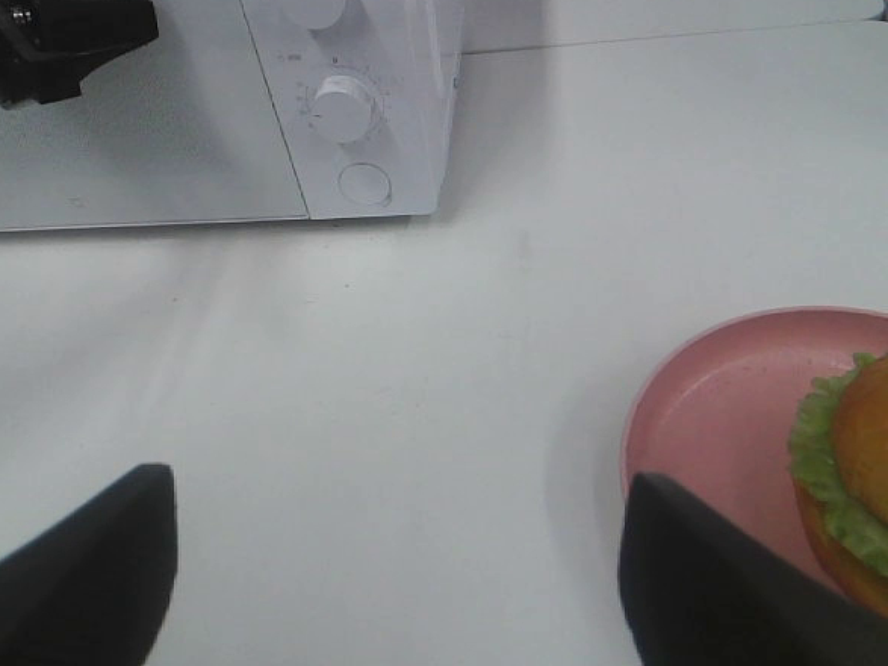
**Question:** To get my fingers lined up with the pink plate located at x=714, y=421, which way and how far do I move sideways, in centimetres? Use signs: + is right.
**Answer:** 16.1

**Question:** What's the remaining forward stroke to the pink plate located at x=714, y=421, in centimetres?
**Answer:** 23.7

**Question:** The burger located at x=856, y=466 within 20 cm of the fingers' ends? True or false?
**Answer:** False

